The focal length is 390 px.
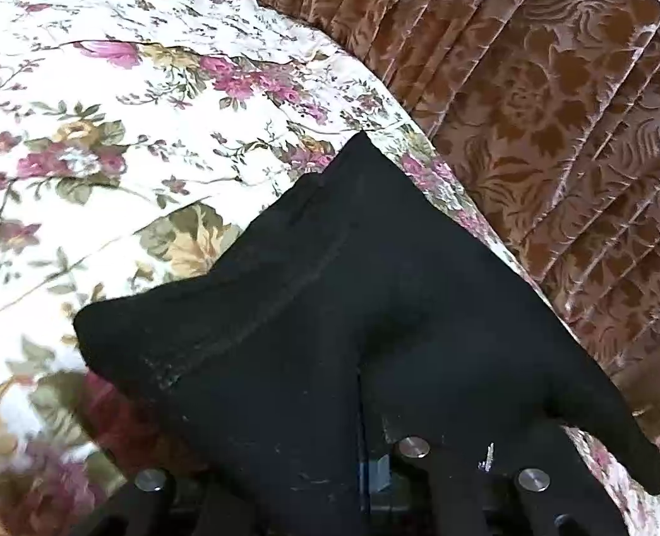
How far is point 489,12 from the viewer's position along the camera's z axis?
42.8cm

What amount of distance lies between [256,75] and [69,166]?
259mm

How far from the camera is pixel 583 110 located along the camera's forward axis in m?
0.42

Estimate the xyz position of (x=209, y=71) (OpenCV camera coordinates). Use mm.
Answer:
(-112, -181, 312)

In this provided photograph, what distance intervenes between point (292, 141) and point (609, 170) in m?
0.47

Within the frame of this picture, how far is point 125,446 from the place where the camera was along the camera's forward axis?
0.367ft

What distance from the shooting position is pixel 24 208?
4.99 inches

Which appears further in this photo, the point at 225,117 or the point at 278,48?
the point at 278,48

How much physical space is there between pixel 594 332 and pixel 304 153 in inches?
23.74

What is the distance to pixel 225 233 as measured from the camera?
0.21 meters

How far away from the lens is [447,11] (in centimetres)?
45.7

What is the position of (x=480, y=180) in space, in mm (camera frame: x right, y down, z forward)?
(244, -142, 587)

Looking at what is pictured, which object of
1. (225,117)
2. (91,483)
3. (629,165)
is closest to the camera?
(91,483)

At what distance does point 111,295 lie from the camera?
0.14 m

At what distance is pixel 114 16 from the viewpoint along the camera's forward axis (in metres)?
0.25

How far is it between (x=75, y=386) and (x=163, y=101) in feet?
0.67

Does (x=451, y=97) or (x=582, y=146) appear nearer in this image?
(x=582, y=146)

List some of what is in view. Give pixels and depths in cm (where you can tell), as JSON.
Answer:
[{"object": "black pants", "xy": [291, 306]}, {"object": "floral bedspread", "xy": [44, 98], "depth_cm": 15.8}]
